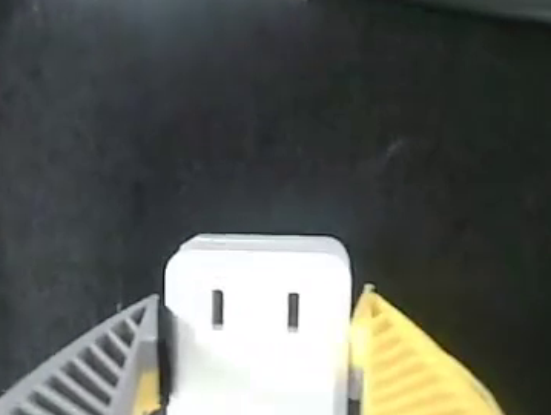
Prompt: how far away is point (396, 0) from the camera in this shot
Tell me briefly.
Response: About 11.9 cm from the camera.

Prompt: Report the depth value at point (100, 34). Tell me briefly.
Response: 11.7 cm.

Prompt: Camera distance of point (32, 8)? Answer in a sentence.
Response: The depth is 11.6 cm.

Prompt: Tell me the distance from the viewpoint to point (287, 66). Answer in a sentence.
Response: That's 12.0 cm.

